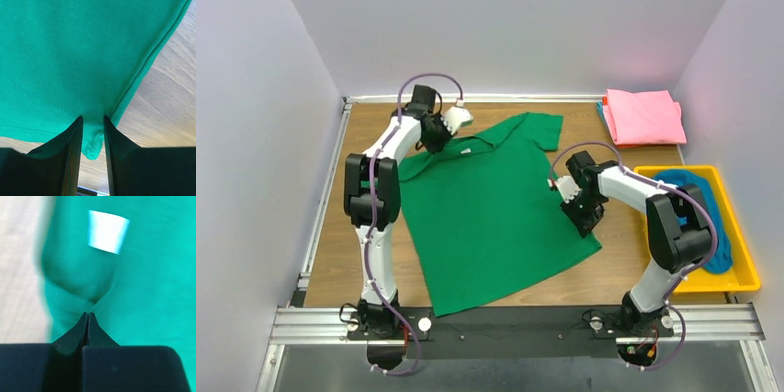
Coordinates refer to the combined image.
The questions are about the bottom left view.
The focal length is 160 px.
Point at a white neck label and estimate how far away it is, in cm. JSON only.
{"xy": [107, 232], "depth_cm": 16.0}
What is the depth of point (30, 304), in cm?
20.2
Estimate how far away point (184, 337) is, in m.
0.18
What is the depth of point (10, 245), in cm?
18.0
